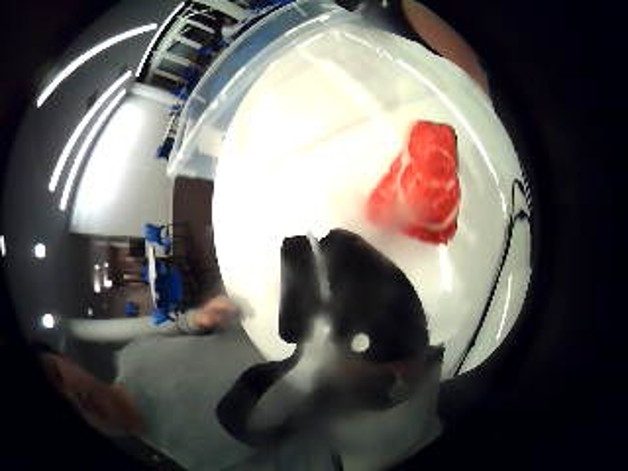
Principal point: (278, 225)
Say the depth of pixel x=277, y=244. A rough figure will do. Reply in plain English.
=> Measured from the camera, pixel x=277, y=244 is 0.29 m away.
